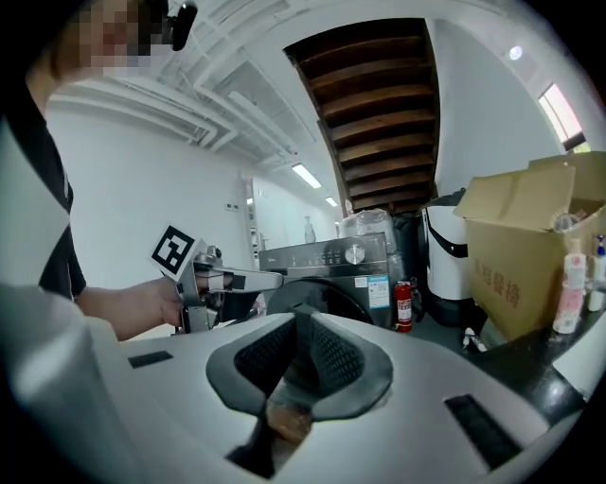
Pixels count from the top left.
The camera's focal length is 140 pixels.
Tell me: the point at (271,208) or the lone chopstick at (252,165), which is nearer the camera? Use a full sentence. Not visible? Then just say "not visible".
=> not visible
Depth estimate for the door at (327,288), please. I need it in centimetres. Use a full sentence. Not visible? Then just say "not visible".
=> The door at (327,288) is at a depth of 50.2 cm.
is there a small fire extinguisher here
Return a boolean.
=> true
